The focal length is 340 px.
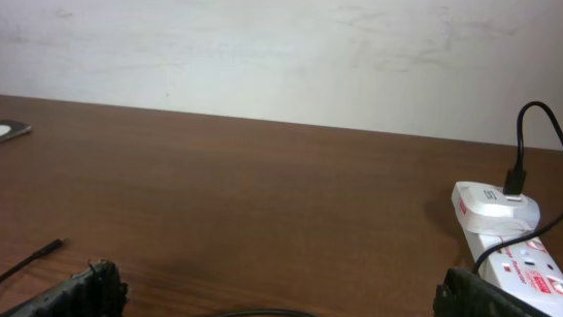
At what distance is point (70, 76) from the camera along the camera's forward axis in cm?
68.4

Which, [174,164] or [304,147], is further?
[304,147]

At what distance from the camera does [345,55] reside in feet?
1.849

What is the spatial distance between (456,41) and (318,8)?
0.224 m

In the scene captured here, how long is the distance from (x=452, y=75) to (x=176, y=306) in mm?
523

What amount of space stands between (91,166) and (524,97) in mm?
684

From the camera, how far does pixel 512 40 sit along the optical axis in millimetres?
504

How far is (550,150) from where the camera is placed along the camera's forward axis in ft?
1.858

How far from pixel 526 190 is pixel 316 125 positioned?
343mm

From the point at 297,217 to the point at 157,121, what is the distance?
374mm

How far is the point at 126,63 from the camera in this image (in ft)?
2.126

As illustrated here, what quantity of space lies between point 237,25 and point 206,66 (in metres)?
0.097

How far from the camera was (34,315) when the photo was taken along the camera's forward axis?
0.210 feet

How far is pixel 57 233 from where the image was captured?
0.360m

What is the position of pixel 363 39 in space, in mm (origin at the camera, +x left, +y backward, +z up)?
(-135, -547, 195)

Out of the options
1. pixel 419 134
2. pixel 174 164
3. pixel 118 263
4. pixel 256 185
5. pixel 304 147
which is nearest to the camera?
pixel 118 263

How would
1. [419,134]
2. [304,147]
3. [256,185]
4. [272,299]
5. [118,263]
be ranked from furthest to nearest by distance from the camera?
[419,134] → [304,147] → [256,185] → [118,263] → [272,299]

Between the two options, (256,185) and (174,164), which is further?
(174,164)

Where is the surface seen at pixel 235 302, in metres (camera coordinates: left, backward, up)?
(0.040, -0.291, -0.125)

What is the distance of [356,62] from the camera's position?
566 mm

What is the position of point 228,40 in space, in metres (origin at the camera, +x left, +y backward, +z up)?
(0.093, -0.591, 0.208)

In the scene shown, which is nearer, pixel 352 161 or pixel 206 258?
pixel 206 258

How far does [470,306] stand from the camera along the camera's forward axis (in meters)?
0.080
